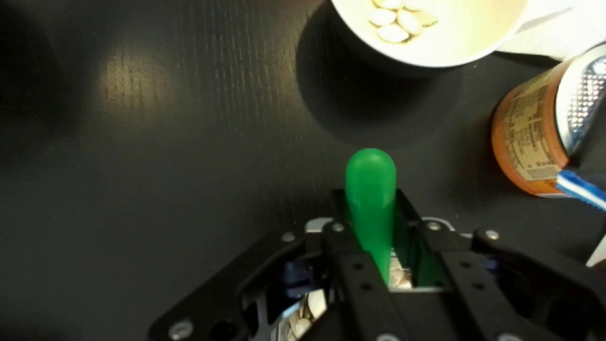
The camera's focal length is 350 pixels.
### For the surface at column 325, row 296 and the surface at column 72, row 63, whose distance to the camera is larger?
surface at column 72, row 63

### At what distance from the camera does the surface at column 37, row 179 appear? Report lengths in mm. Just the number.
226

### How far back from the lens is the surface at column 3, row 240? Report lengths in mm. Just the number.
223

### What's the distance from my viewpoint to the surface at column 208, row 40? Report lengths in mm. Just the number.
237

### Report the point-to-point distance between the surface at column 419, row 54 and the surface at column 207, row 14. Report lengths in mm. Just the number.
145

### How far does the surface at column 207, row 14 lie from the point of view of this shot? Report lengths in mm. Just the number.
238

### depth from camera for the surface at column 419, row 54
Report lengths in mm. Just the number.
226

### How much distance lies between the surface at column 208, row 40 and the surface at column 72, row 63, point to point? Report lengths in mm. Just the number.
91

